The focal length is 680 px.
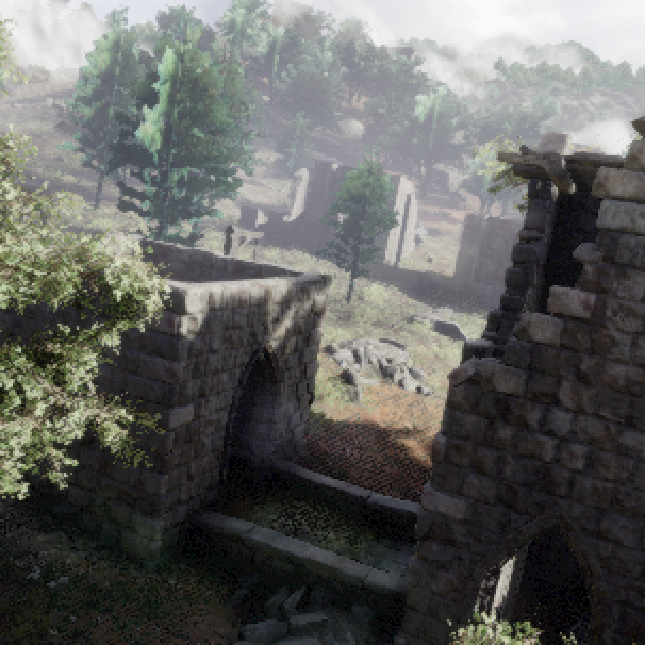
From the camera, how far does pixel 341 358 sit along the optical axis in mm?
26280

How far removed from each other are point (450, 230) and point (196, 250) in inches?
1942

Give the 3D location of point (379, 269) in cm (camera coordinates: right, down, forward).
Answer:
(403, -354, 4576)

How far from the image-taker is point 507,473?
9657 mm

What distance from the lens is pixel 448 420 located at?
32.7 feet

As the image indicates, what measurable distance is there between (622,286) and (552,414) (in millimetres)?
1997

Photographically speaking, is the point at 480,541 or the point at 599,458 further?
the point at 480,541

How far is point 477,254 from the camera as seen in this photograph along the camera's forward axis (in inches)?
1729

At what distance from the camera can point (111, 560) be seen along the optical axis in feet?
41.5

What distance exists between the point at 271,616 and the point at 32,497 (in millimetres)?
5304

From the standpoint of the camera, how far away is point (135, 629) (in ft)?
36.2

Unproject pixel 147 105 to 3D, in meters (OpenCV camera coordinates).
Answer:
(-6.99, -8.83, 28.58)

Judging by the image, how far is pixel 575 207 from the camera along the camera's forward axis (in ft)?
46.2

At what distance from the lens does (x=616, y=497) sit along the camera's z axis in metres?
9.04

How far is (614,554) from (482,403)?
2745 millimetres

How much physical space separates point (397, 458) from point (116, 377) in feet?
31.8

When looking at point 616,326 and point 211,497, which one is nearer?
point 616,326

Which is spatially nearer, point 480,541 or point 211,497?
point 480,541

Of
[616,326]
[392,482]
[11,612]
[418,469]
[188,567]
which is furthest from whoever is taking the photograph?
[418,469]

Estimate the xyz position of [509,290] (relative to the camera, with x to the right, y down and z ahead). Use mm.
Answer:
(3582, -593, 12655)

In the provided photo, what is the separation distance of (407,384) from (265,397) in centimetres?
1085

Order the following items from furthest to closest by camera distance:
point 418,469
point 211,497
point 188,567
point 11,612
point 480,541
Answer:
point 418,469
point 211,497
point 188,567
point 11,612
point 480,541

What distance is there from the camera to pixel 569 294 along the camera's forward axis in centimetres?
902
